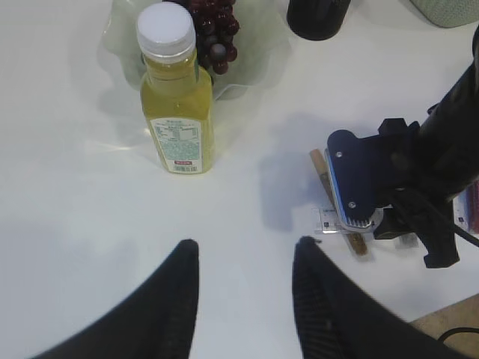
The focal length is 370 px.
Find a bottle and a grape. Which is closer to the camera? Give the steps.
Bottle: pixel (177, 91), depth ≈ 29.5 cm
Grape: pixel (218, 50), depth ≈ 42.2 cm
Compare the depths: 29.5 < 42.2
Closer: bottle
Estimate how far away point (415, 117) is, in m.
0.47
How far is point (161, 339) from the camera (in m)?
0.07
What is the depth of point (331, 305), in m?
0.08
